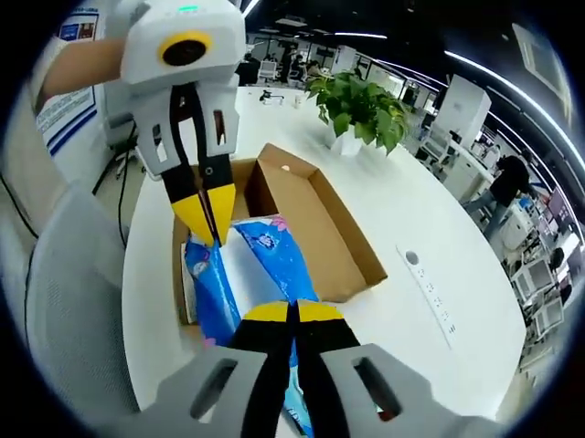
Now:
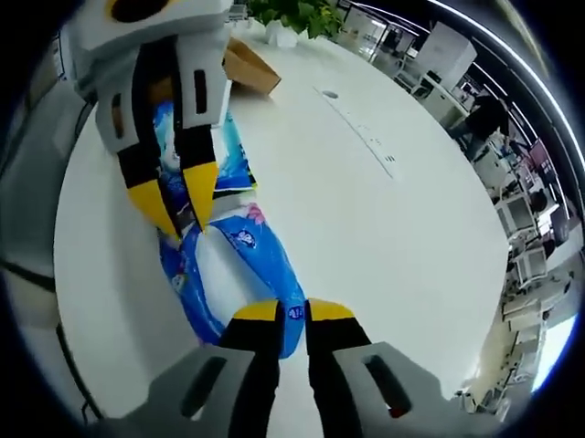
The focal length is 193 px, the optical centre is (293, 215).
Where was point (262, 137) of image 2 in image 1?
hidden
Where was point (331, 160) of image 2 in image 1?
[417, 357]
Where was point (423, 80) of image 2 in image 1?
[449, 148]
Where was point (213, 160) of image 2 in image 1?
moved
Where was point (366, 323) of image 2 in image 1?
out of view
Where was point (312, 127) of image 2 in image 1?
[405, 324]
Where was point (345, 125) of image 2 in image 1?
[426, 306]
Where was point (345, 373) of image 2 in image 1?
on the gripper
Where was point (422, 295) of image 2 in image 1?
out of view
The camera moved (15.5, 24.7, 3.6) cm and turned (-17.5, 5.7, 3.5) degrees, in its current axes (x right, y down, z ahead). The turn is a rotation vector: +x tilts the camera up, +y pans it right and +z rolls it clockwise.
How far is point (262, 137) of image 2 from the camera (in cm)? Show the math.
In image 1: hidden, so can't triangulate
Depth by eye ~ 26.3 cm
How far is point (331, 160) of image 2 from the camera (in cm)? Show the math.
In image 1: (417, 357)
Lens distortion: too large to triangulate
Depth by eye ~ 27.3 cm
